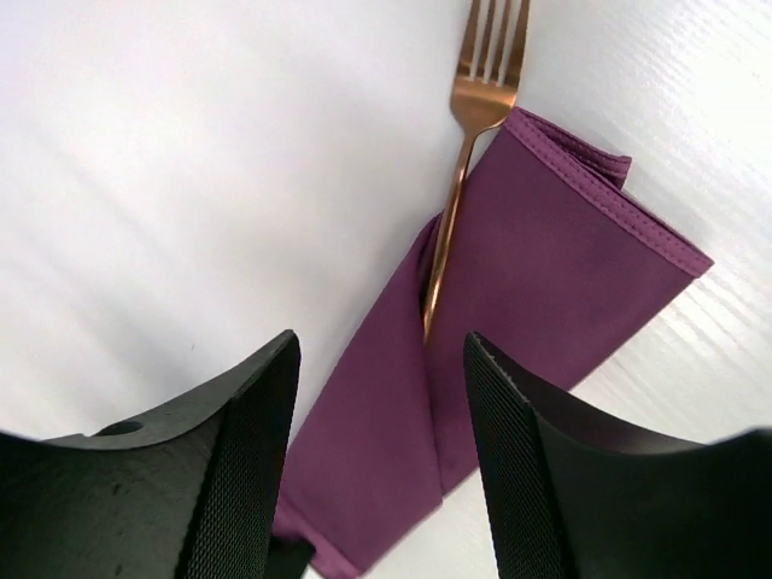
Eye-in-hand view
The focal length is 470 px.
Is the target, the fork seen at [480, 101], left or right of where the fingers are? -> Right.
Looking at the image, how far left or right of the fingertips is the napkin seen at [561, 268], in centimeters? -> 7.5cm right.
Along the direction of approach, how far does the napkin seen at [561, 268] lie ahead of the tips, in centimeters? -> 5.1cm.
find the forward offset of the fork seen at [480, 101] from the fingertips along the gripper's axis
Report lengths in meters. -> 0.108m.
